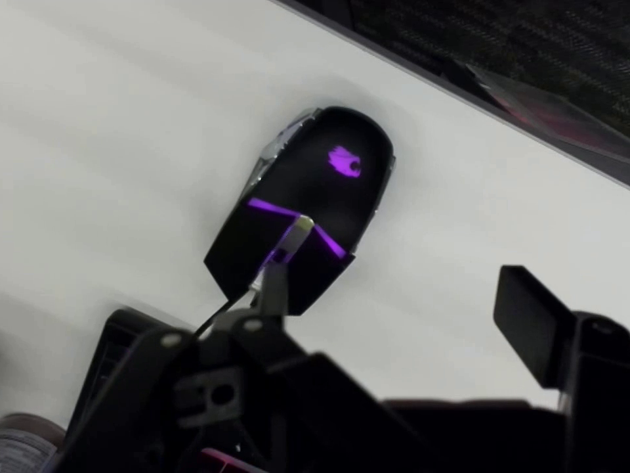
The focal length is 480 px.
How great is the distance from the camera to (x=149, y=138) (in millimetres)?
246

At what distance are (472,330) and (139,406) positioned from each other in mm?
232

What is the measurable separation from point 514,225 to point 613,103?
2.978ft

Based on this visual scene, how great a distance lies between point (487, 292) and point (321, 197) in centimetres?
11.7

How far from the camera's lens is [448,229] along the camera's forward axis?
253mm

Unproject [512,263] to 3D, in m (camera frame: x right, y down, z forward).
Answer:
(0.106, 0.014, 0.259)

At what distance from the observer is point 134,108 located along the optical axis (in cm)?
23.9

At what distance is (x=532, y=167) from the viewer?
0.768 ft

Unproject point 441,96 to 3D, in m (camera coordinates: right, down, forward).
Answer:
(0.058, -0.065, 0.222)

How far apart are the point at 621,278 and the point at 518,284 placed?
142mm

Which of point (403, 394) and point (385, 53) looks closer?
point (385, 53)

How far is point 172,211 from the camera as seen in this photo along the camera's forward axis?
264mm

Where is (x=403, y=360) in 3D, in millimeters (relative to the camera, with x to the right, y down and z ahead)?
(55, 77, 299)

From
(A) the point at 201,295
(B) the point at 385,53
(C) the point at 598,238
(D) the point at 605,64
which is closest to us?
(B) the point at 385,53

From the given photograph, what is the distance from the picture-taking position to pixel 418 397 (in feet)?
1.022

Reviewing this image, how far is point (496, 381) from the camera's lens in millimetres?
300

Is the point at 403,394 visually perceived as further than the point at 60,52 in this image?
Yes

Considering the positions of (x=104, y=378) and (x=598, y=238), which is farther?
(x=104, y=378)

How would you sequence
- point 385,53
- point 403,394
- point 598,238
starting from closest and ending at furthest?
point 385,53
point 598,238
point 403,394

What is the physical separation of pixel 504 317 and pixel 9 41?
25.4 centimetres

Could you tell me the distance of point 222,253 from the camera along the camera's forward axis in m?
0.242

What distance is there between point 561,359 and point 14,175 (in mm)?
277

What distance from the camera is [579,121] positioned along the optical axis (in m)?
0.713
